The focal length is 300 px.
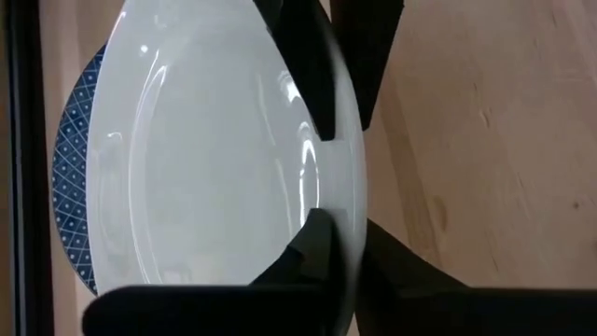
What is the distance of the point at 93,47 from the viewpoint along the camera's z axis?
249 millimetres

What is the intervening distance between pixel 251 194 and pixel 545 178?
0.468 ft

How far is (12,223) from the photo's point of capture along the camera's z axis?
25.8 cm

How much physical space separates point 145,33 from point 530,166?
0.213 meters

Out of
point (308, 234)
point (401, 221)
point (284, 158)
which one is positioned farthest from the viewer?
point (401, 221)

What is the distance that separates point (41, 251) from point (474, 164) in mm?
333

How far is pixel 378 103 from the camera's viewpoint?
0.567ft

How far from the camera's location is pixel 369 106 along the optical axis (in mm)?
82

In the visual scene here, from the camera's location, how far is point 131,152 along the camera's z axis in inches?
7.44

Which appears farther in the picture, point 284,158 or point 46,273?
point 46,273

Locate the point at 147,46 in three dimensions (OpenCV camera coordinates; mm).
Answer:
(-87, -70, 169)

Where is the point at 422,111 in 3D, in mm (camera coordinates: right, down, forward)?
(66, -33, 165)

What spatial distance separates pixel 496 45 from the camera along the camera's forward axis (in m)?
0.155

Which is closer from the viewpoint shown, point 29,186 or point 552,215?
point 552,215

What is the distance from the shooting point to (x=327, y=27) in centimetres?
7.0

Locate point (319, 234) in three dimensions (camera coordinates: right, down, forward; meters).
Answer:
(0.005, 0.017, 0.082)

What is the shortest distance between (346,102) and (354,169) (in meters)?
0.017

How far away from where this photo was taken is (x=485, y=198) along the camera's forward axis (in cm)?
15.1

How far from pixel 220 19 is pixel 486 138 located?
14.6cm

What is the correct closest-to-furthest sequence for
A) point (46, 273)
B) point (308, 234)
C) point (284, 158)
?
1. point (308, 234)
2. point (284, 158)
3. point (46, 273)

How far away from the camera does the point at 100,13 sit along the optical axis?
25.0 cm

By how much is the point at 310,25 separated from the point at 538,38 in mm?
147
